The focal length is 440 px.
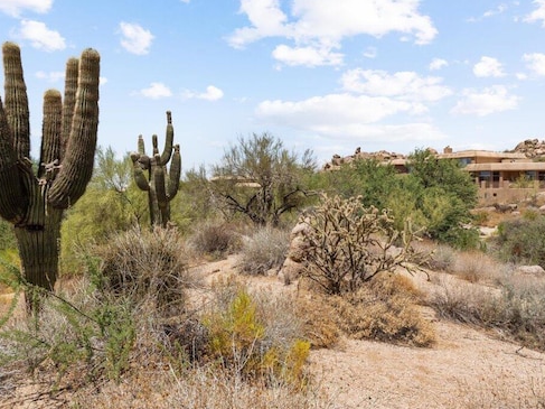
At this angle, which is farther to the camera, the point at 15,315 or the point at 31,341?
the point at 15,315

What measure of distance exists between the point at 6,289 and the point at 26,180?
599 cm

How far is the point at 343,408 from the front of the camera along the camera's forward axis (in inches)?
168

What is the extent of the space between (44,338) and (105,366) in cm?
108

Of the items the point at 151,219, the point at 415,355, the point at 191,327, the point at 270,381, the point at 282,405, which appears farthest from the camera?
the point at 151,219

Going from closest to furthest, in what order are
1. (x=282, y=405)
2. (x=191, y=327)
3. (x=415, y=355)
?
(x=282, y=405), (x=191, y=327), (x=415, y=355)

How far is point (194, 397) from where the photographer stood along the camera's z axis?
310 centimetres

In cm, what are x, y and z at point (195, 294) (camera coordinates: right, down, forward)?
(-117, 136, 671)

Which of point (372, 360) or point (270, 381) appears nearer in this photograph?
point (270, 381)

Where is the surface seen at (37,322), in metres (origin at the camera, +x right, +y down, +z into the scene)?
(-2.71, 1.36, 5.10)

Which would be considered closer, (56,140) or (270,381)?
(270,381)

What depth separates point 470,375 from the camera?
18.8ft

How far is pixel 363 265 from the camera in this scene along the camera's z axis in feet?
27.2

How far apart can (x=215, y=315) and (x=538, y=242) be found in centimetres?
1280

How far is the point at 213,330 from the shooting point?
5.20m

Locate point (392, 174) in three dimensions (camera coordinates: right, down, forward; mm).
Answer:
(6336, -1599, 23515)

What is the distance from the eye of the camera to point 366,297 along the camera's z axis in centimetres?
768

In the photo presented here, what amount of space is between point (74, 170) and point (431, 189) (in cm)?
1620

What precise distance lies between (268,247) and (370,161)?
13.9 meters

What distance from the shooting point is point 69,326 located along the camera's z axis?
198 inches

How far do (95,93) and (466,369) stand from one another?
688 centimetres

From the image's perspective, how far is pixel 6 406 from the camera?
14.1 ft

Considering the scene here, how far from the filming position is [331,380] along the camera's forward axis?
203 inches
